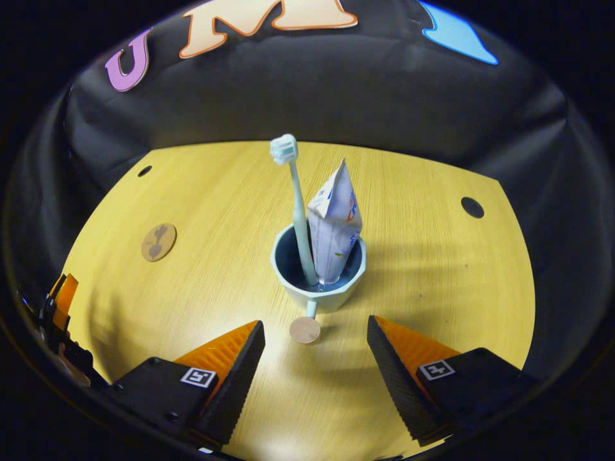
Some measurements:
Tell me the distance from the viewpoint to the cup seen at (318, 272). No need to be exact.
=> About 7 inches.
Is it the case that the coaster seen at (159, 241) is closer to the camera than the surface at (359, 260)? Return a boolean.
=> False
Depth of the surface at (142, 290) from the viewer? No need to be exact.
=> About 9 inches.
I want to know how far the surface at (396, 321) is from the camera. No need to be exact.
=> About 8 inches.
